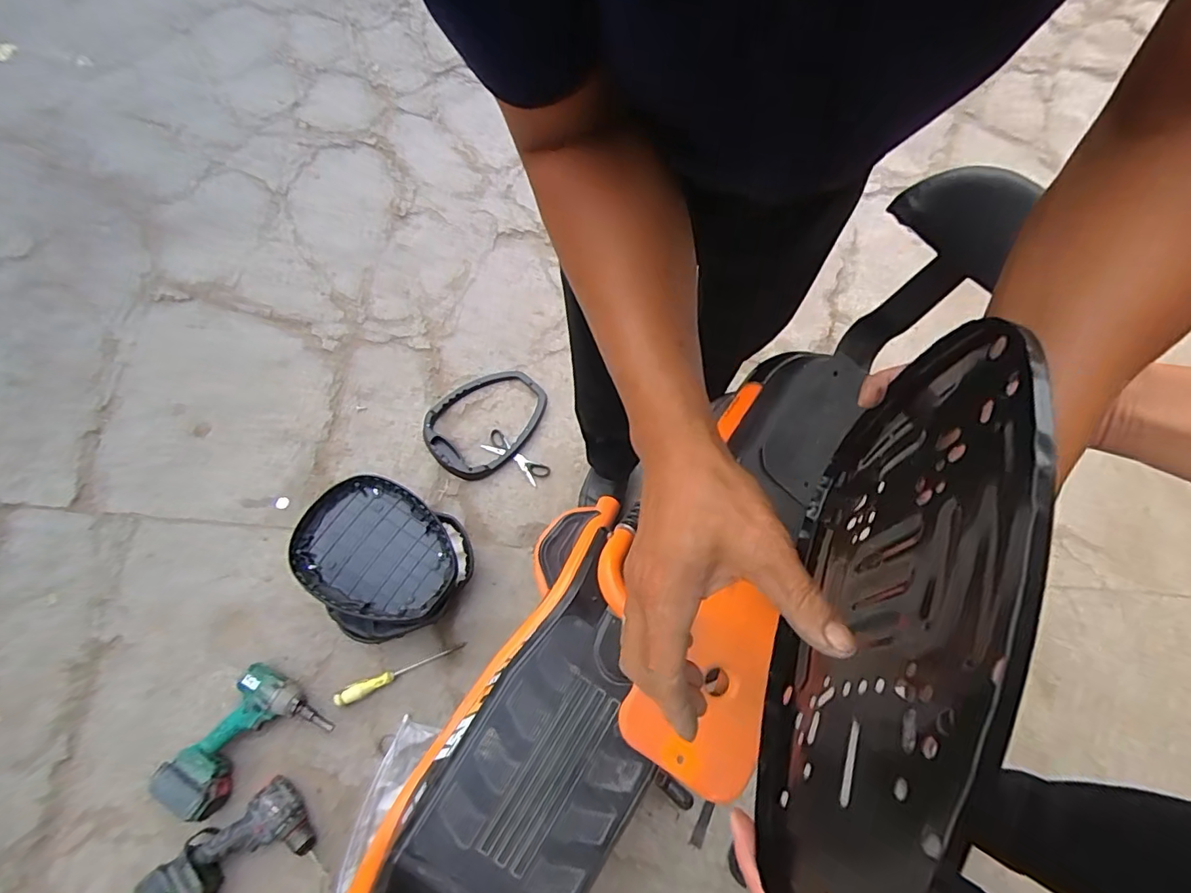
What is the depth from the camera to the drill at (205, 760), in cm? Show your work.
Opposite edges: (163, 806), (299, 686)
True size across the view: about 33.5 cm
Apparent size = sqrt((299 - 163)^2 + (806 - 686)^2) = 181 px
Focal length: about 520 px
Depth = focal length * true size / apparent size = 520 * 33.5 / 181 = 96.2 cm
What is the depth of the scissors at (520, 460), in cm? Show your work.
Opposite edges: (490, 432), (549, 475)
True size across the view: about 17.3 cm
Apparent size = sqrt((549 - 490)^2 + (475 - 432)^2) = 73 px
Depth = focal length * true size / apparent size = 520 * 17.3 / 73 = 123.2 cm
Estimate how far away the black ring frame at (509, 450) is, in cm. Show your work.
Opposite edges: (435, 459), (538, 384)
True size across the view: about 30.9 cm
Apparent size = sqrt((538 - 435)^2 + (459 - 384)^2) = 127 px
Depth = focal length * true size / apparent size = 520 * 30.9 / 127 = 126.5 cm
